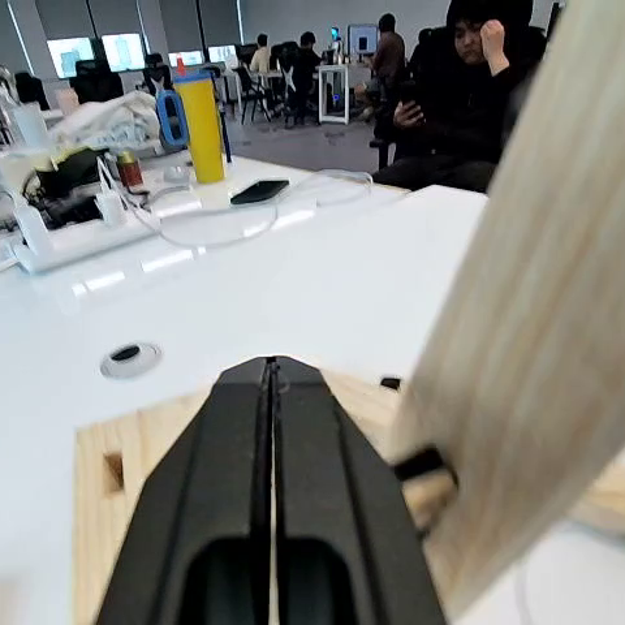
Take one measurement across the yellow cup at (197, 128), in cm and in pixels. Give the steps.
Real size ≈ 12.2 cm
Edges: (164, 135), (219, 125)
Apparent size = sqrt((219 - 164)^2 + (135 - 125)^2) = 56 px
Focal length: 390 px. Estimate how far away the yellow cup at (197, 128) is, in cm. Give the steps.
Depth = focal length * real size / apparent size = 390 * 12.2 / 56 = 85.0 cm
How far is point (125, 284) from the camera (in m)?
0.533
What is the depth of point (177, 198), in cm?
85.0
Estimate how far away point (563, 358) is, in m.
0.077
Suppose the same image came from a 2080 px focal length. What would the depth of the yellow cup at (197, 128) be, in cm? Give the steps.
Depth = focal length * real size / apparent size = 2080 * 12.2 / 56 = 453.1 cm
